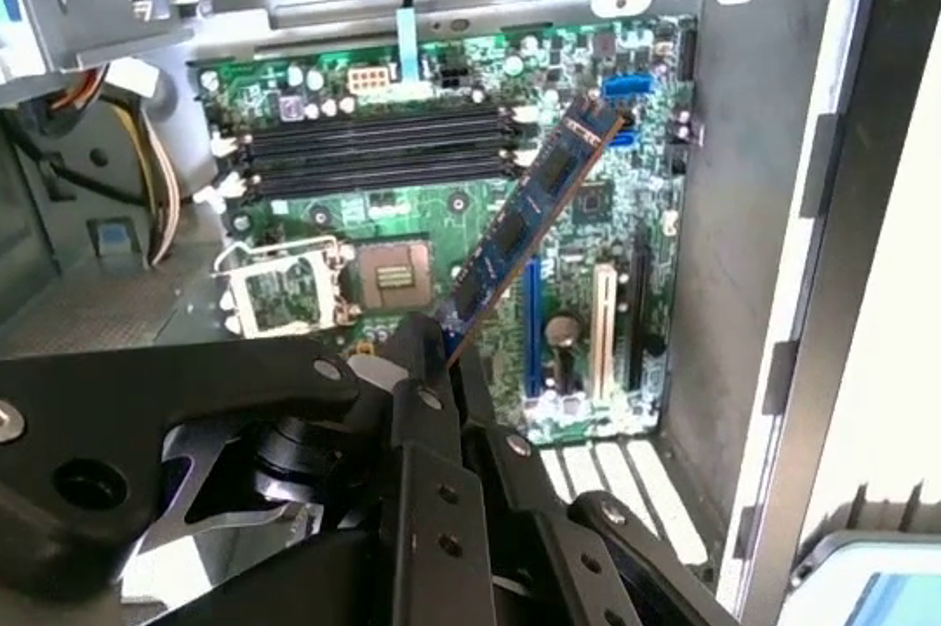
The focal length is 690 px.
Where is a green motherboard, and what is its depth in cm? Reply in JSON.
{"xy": [616, 364], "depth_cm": 41.9}
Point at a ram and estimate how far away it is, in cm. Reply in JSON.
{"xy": [527, 223], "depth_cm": 14.1}
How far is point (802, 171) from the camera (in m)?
0.214
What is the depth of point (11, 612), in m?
0.064
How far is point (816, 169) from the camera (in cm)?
21.3
